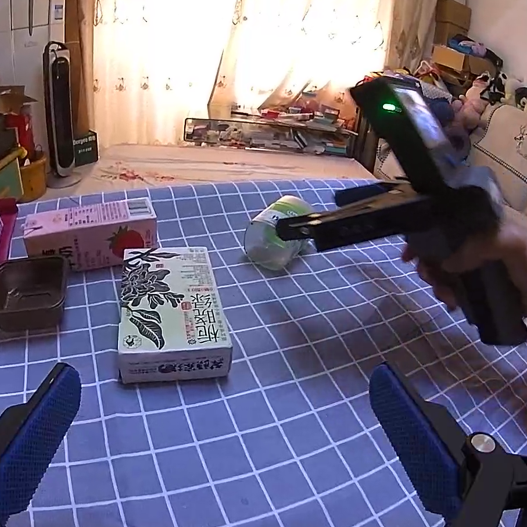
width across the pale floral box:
6.9 cm
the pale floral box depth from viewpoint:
23.6 cm
